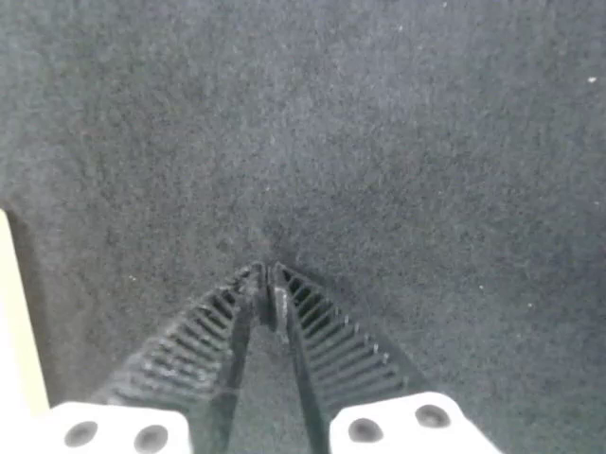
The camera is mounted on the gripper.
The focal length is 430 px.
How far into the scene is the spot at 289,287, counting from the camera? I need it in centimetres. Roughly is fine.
11 centimetres.
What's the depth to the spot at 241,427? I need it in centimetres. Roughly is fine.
13 centimetres.
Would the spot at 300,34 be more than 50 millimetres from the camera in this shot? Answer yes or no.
Yes.
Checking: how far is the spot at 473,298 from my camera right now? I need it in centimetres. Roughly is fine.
12 centimetres.
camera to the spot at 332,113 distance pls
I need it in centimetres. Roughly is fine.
11 centimetres.
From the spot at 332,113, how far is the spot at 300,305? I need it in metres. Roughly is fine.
0.05 metres.
